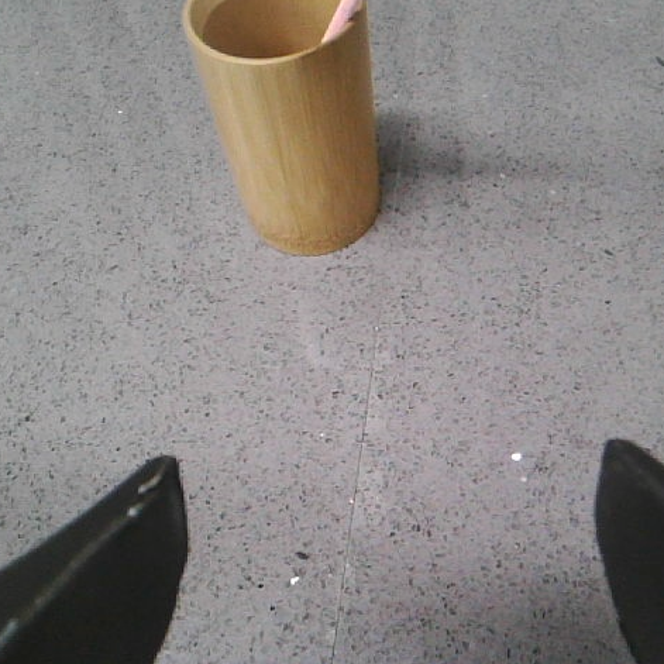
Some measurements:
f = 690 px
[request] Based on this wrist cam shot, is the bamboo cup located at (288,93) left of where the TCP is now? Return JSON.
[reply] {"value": true}
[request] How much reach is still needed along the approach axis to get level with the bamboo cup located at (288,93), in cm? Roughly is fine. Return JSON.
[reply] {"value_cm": 21}
